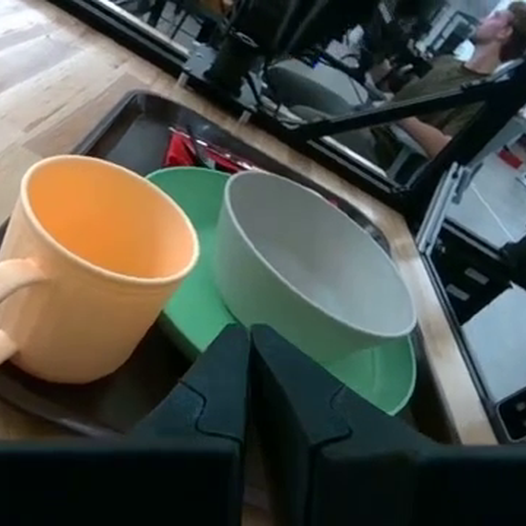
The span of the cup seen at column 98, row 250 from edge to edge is 76 millimeters.
